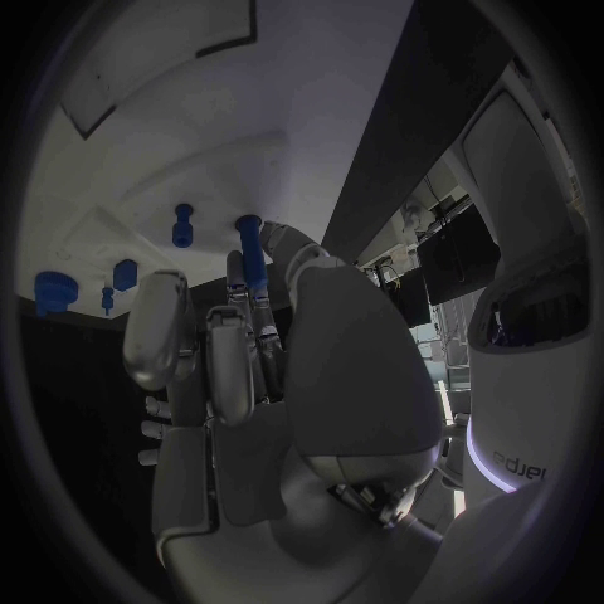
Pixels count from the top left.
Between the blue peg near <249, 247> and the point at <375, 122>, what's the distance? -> approx 4.4 inches
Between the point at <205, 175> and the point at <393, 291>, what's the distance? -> approx 57.1 inches
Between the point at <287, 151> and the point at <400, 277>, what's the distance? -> approx 55.3 inches
